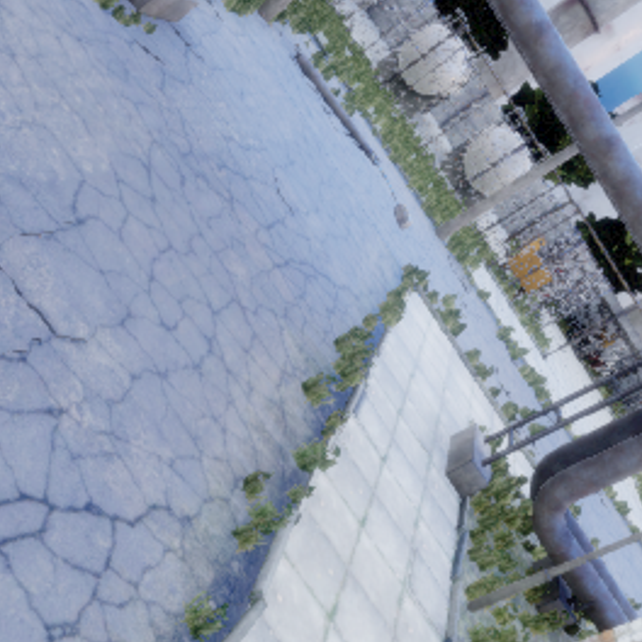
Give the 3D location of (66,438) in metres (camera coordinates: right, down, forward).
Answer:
(-2.10, 0.97, 6.29)

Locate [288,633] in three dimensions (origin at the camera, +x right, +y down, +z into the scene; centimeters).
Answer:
(-33, 305, 746)

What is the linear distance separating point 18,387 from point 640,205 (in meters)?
10.00

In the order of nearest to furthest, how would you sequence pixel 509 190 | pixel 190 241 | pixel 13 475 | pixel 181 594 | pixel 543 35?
pixel 13 475
pixel 181 594
pixel 190 241
pixel 543 35
pixel 509 190

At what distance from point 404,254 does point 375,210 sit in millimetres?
1452

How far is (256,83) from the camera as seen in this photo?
1775cm

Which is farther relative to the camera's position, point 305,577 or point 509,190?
point 509,190

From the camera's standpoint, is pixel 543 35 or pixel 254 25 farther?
pixel 254 25

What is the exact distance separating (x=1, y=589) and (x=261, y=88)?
580 inches

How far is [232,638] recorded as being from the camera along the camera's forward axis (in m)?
6.50

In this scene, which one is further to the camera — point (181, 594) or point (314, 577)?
point (314, 577)

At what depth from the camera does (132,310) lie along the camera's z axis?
8.19m

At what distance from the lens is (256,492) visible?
8.09 m

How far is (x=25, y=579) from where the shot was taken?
5.19 metres

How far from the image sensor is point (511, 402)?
21.5 meters

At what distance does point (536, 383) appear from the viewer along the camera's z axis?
27709 mm

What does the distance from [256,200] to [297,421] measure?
15.8 ft

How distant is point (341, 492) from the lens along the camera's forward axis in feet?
33.4

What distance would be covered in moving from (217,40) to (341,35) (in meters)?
15.6

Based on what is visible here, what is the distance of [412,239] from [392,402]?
1064 centimetres

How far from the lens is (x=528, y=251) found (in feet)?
116

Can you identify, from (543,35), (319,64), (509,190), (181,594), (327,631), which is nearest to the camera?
(181,594)

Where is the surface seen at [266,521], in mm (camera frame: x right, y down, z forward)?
(-544, 1960, 7498)
